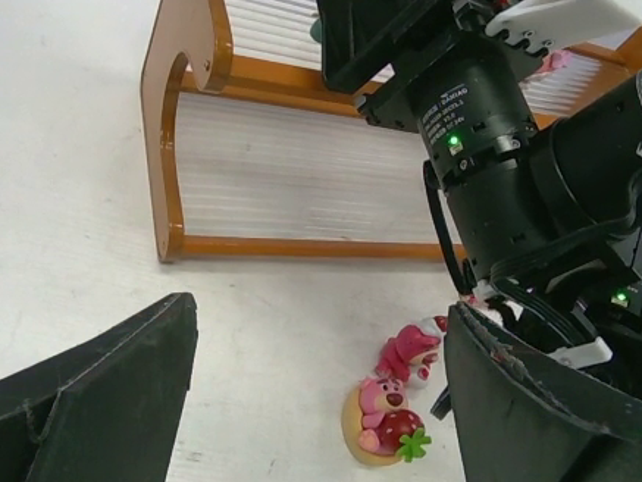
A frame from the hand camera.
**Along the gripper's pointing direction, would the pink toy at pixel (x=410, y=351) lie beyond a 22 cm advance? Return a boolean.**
false

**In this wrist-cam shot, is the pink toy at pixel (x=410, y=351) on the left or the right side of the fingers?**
right

